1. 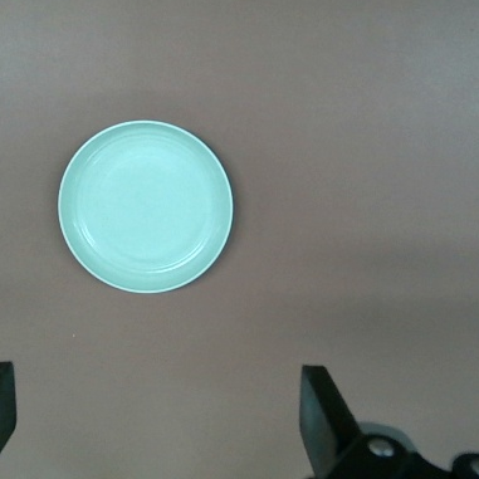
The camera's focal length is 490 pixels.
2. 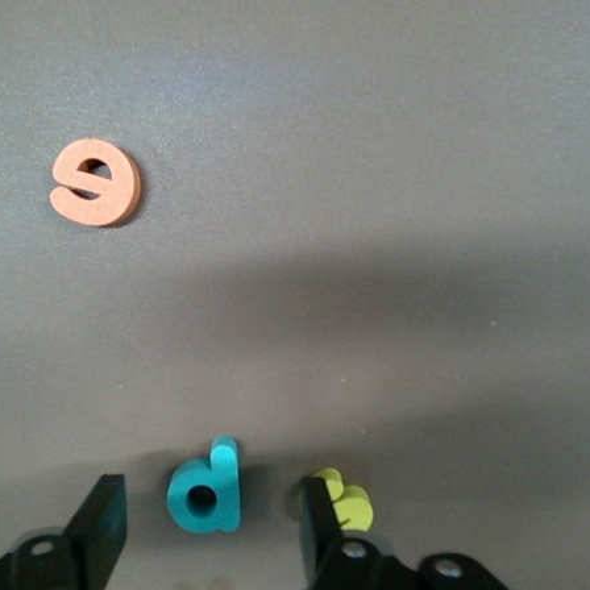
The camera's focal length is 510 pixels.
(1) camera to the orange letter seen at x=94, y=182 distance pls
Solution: I'd say 152 millimeters.
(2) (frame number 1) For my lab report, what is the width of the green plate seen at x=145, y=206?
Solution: Around 199 millimeters across.
